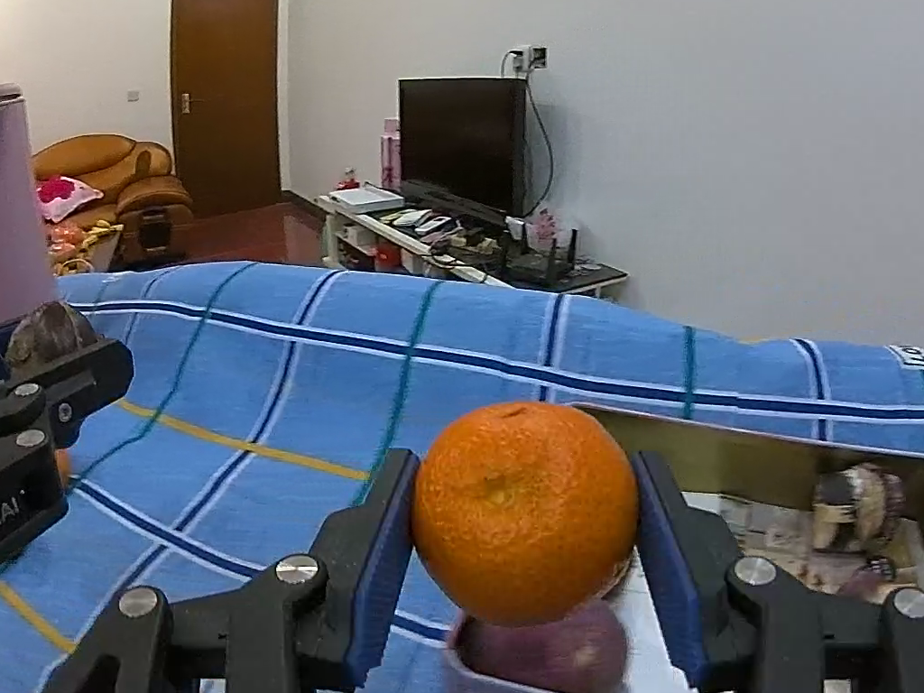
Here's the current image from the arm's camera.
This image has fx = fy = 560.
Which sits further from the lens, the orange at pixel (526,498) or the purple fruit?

The farther one is the purple fruit.

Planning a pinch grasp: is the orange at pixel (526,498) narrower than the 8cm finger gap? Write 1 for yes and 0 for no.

1

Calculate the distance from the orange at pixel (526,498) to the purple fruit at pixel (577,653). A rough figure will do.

Straight line: 7cm.

